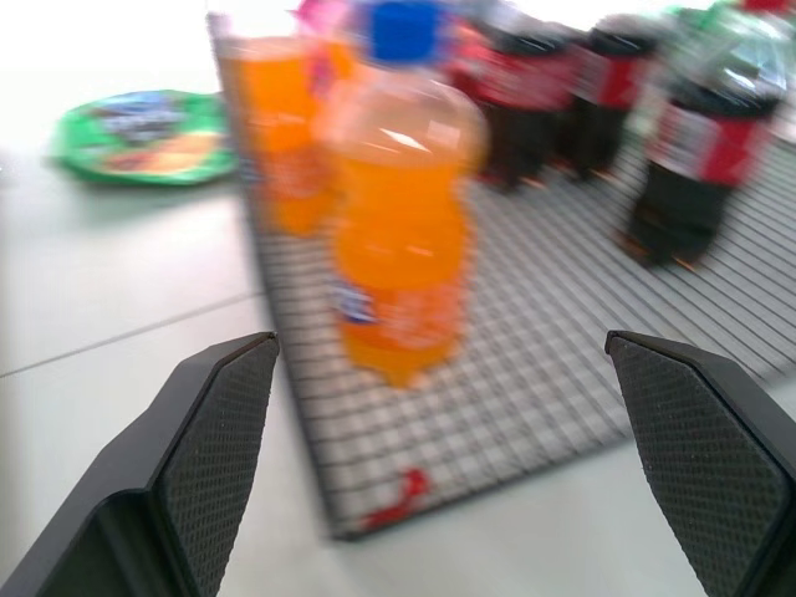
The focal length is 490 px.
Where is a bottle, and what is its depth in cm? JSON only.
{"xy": [712, 137], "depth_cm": 24.6}
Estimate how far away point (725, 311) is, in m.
0.28
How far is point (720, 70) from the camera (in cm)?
24.6
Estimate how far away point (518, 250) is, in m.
0.32
